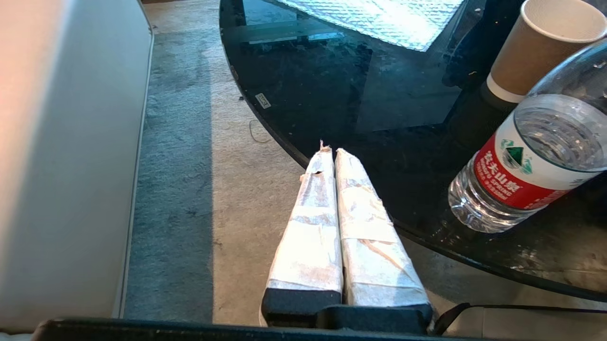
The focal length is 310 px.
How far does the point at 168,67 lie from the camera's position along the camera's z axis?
1.026 m

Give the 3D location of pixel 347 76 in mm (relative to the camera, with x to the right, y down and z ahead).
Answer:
(57, -129, 394)

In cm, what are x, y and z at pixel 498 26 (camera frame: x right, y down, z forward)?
(28.5, -21.9, 44.4)

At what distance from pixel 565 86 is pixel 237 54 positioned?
14.19 inches

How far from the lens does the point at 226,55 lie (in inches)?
16.46

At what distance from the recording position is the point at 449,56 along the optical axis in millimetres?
413

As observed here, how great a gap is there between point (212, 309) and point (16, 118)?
480 millimetres

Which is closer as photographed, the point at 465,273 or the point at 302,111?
the point at 302,111

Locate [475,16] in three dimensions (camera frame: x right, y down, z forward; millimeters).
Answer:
(259, -241, 458)

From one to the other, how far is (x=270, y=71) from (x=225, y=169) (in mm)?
476

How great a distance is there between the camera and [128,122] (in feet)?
2.057

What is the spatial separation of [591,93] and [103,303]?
58.9 cm

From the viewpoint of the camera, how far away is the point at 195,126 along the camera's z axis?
902mm

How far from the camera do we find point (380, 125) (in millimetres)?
354

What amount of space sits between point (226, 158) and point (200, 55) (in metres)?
0.453

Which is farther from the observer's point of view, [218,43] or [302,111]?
[218,43]

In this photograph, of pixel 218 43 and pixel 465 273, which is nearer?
pixel 465 273

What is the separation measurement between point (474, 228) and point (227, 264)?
558 mm

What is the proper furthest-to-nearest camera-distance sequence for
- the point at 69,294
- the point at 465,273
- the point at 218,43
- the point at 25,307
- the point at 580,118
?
1. the point at 218,43
2. the point at 465,273
3. the point at 69,294
4. the point at 25,307
5. the point at 580,118

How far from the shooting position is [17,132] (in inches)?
14.45

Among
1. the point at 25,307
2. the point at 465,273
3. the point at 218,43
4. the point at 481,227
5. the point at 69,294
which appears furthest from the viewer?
the point at 218,43

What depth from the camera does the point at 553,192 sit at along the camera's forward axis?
0.208 meters

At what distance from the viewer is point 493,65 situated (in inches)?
14.66
